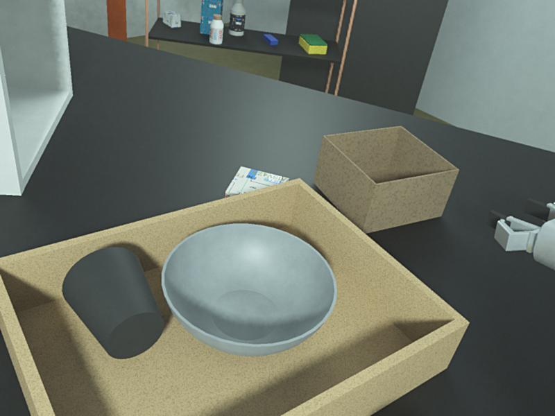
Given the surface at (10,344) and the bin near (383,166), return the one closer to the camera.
The surface at (10,344)
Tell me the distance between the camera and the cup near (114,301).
51.0 centimetres
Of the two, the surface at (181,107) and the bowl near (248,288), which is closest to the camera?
The bowl near (248,288)
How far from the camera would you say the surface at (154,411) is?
50.4 centimetres
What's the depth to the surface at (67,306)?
59.3 centimetres
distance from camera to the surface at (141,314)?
50.7 centimetres
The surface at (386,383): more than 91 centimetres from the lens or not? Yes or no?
No
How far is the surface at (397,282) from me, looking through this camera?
61.6 centimetres
